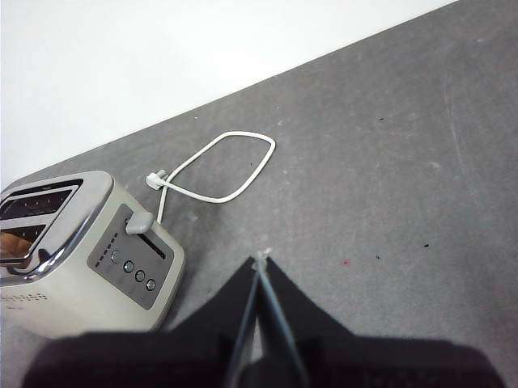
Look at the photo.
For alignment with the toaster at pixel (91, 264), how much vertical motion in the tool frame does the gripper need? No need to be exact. 13 cm down relative to the gripper axis.
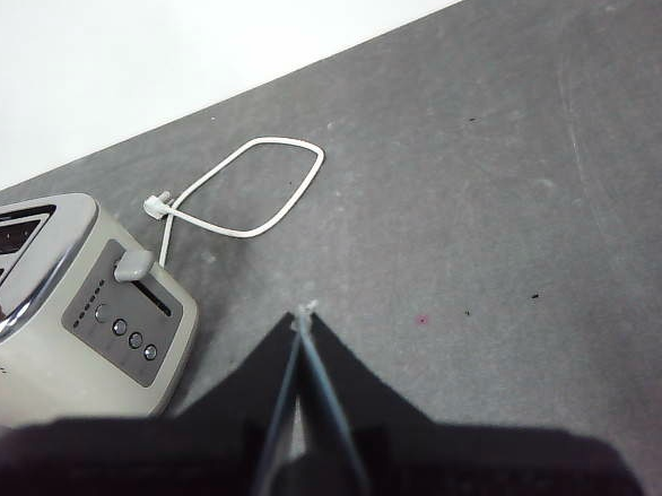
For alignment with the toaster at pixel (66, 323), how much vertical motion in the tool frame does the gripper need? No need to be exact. 13 cm down relative to the gripper axis.
